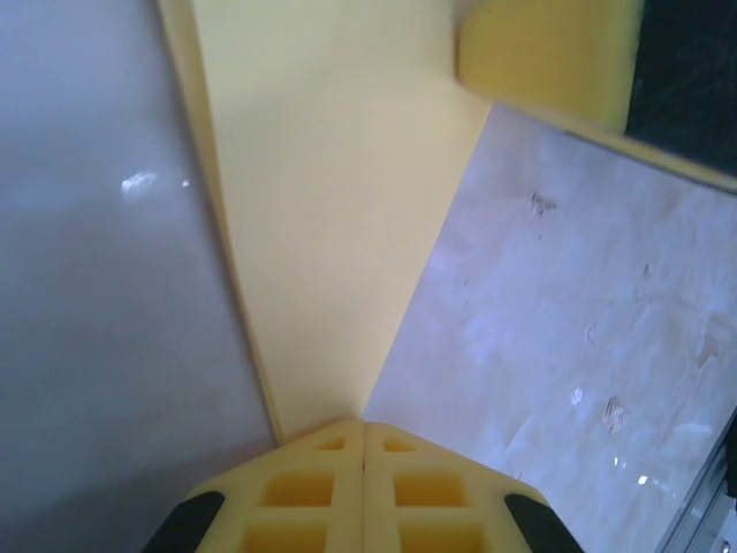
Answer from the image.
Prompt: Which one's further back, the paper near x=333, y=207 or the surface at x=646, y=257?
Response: The surface at x=646, y=257

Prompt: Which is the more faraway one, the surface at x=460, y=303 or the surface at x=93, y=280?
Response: The surface at x=460, y=303

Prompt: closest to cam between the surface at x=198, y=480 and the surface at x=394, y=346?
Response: The surface at x=198, y=480

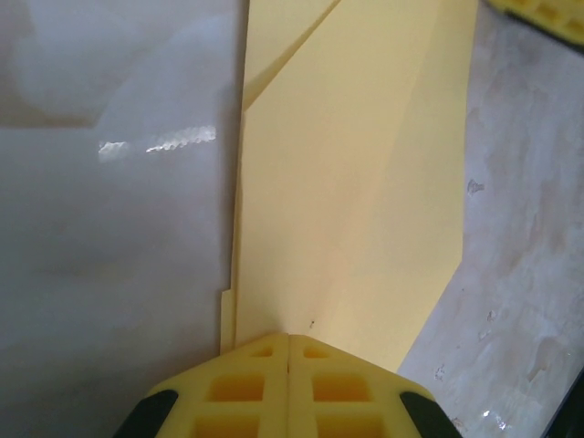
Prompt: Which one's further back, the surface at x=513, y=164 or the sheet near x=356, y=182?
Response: The surface at x=513, y=164

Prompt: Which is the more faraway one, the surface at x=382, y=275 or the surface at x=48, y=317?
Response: The surface at x=382, y=275

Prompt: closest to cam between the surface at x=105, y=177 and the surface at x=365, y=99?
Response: The surface at x=105, y=177

